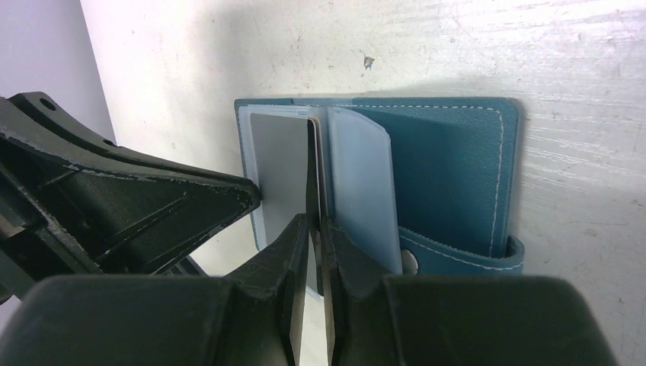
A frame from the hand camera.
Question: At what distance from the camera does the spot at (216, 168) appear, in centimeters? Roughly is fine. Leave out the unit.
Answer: 26

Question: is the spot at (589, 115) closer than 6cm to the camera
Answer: Nope.

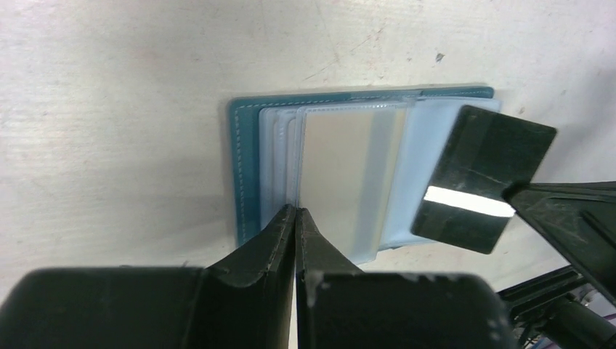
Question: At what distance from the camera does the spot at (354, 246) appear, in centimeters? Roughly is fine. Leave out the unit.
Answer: 18

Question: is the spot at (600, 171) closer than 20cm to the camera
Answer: Nope.

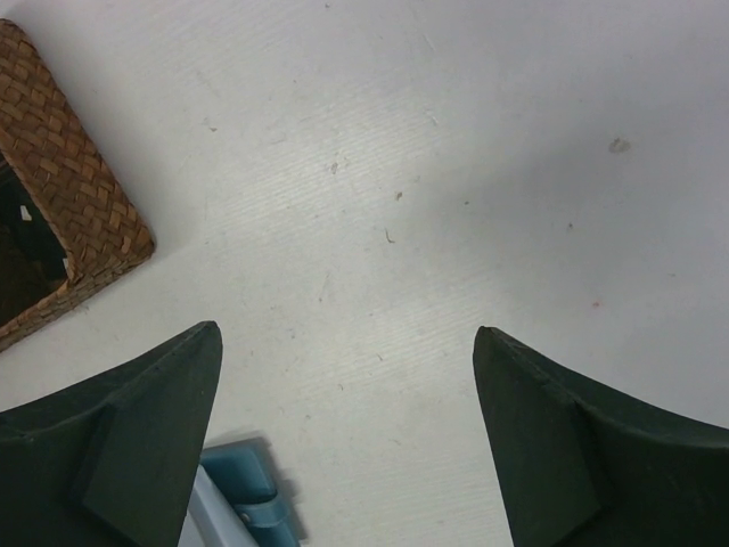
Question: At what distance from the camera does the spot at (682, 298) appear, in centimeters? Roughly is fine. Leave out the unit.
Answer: 30

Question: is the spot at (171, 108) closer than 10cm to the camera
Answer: Nope.

